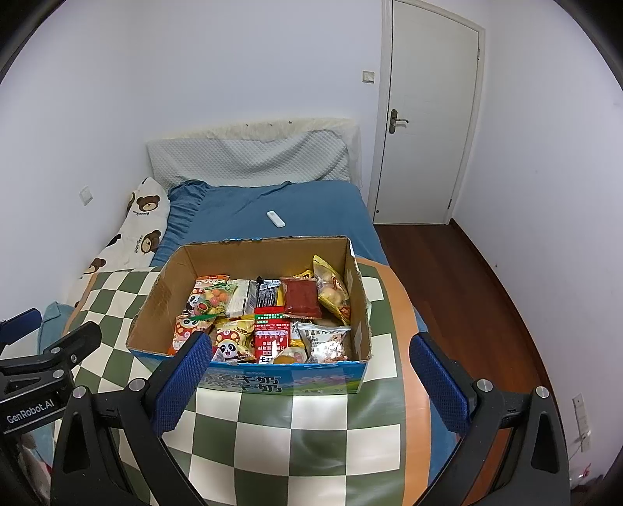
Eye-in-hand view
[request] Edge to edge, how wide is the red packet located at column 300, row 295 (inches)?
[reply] roughly 2.2 inches
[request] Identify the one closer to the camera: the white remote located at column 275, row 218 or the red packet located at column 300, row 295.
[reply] Should be the red packet.
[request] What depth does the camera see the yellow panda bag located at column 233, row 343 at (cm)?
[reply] Looks like 33.6 centimetres.
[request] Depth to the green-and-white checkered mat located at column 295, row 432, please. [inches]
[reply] It's roughly 10.8 inches from the lens.
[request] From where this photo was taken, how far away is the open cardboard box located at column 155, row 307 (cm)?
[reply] The open cardboard box located at column 155, row 307 sits about 34.3 centimetres away.
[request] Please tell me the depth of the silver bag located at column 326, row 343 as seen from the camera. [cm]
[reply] Looks like 33.0 centimetres.
